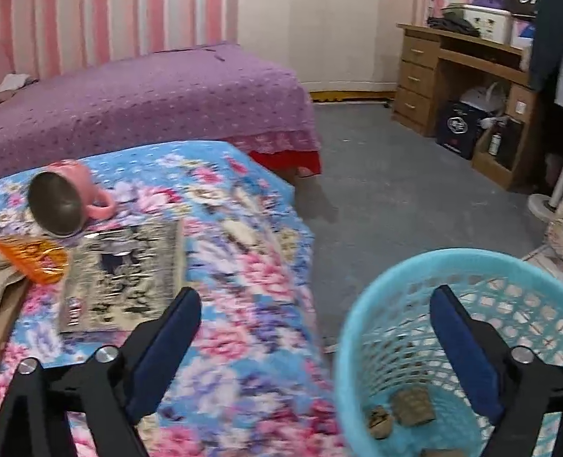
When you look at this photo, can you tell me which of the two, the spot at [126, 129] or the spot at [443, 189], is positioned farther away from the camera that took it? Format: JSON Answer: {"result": "spot at [443, 189]"}
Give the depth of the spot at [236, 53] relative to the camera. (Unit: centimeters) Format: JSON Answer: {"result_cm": 147.4}
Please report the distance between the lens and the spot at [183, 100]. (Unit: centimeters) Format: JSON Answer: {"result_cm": 87.9}
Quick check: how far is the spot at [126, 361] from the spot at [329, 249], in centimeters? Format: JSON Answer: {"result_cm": 97.4}
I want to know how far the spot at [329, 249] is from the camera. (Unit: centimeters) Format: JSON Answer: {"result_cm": 102.5}
